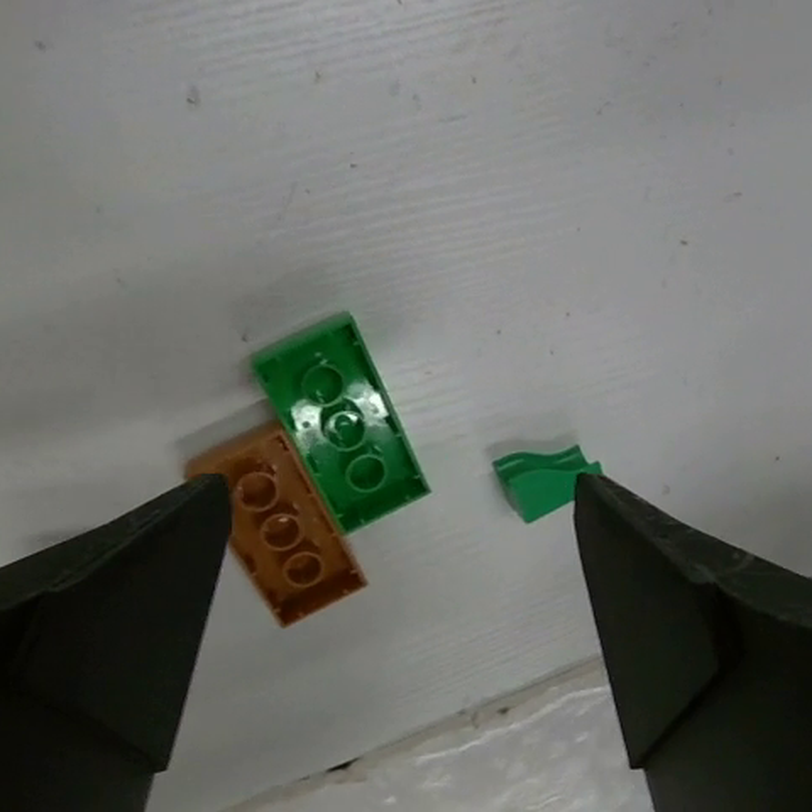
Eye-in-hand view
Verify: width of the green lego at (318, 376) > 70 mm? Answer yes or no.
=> no
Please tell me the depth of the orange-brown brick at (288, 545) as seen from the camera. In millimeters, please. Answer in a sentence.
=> From where the picture was taken, the orange-brown brick at (288, 545) is about 206 mm away.
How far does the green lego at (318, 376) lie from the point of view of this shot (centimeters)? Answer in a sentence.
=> The green lego at (318, 376) is at a depth of 19.2 cm.
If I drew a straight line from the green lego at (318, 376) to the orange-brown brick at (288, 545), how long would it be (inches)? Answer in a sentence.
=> The distance of the green lego at (318, 376) from the orange-brown brick at (288, 545) is about 2.2 in.
